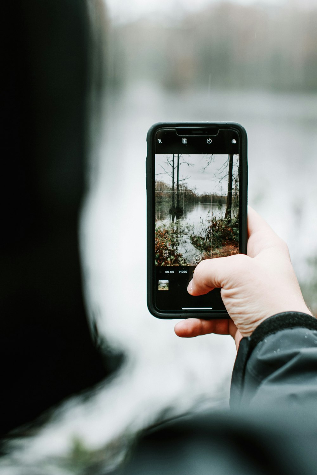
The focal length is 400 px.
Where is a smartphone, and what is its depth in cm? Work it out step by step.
Pixel: (193, 210)
Opposite edges: (179, 317), (203, 122)
Size in pixels = √((203 - 179)² + (317 - 122)²) = 196 px
Actual size ≈ 15.1 cm
Distance from the camera = focal length × actual size / size in pixels = 400 × 15.1 / 196 = 30.8 cm
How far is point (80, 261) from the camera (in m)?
0.390
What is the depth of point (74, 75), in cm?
37.8
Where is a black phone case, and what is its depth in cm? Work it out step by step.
Pixel: (152, 212)
Opposite edges: (168, 318), (207, 121)
Size in pixels = √((207 - 168)² + (318 - 121)²) = 201 px
Actual size ≈ 15.2 cm
Distance from the camera = focal length × actual size / size in pixels = 400 × 15.2 / 201 = 30.2 cm
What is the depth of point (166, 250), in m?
0.314
